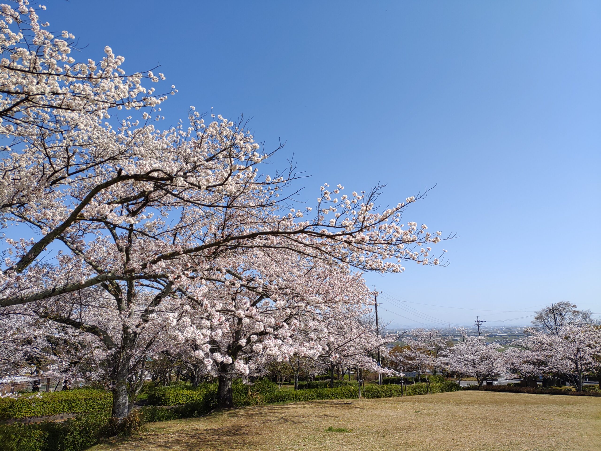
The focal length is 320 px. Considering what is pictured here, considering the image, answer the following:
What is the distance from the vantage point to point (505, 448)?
24.5 feet

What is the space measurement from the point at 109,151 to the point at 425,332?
40.8m

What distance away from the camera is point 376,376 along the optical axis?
34375mm

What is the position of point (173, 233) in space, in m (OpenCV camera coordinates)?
(-3.65, 0.23, 9.10)

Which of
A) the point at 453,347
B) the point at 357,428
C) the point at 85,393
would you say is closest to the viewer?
the point at 357,428

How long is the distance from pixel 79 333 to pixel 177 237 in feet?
18.6

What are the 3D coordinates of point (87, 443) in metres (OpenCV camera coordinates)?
(-5.74, 5.86, 8.53)

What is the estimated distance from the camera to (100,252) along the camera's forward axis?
34.4ft

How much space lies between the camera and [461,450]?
286 inches

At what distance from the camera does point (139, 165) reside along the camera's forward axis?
704cm

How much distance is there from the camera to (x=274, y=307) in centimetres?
1008

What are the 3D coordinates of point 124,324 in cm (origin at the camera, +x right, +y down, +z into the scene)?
(-464, 260, 834)

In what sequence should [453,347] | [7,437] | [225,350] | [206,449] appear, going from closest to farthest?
[7,437], [206,449], [225,350], [453,347]

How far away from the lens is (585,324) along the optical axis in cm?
2575

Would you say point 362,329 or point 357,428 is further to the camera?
point 362,329

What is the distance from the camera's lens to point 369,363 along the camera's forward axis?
16.9 meters

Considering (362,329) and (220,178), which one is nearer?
(220,178)

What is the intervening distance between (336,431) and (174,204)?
791cm

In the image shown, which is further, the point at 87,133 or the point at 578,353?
the point at 578,353

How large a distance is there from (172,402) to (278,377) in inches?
361

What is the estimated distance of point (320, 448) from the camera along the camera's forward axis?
24.6 ft

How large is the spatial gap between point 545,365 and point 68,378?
113 ft

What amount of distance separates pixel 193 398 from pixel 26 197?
552 inches
